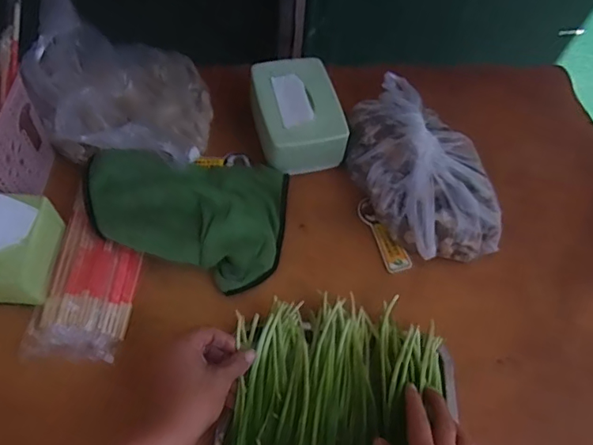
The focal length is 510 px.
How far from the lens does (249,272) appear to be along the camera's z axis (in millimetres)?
620

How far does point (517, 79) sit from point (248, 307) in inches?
24.96

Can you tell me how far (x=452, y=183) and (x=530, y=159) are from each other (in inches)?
8.71

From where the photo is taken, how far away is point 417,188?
2.102 feet

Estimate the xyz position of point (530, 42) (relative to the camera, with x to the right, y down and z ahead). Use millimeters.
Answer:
(507, -390, 1101)

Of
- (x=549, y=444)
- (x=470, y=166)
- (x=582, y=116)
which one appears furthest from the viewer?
(x=582, y=116)

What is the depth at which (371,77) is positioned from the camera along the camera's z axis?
2.740 ft

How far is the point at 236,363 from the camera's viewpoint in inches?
20.21

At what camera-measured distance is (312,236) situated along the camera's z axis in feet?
2.223

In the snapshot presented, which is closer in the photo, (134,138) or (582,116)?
(134,138)

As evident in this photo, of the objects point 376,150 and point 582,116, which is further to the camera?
point 582,116

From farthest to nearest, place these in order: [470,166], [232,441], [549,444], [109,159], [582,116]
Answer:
[582,116], [470,166], [109,159], [549,444], [232,441]

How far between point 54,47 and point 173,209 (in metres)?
0.280

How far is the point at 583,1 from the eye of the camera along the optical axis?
1.053 metres

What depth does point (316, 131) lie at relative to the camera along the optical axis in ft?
2.211

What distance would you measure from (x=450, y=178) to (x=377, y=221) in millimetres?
109

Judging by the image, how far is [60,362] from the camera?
0.559 metres

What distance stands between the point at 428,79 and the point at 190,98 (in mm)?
434

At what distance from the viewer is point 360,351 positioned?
0.564 meters

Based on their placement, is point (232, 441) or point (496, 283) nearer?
point (232, 441)

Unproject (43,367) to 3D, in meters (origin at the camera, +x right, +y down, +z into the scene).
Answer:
(-0.279, 0.159, 0.558)

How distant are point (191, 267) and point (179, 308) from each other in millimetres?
53

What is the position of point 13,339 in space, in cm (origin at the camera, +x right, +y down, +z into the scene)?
(-31.4, 13.0, 56.4)
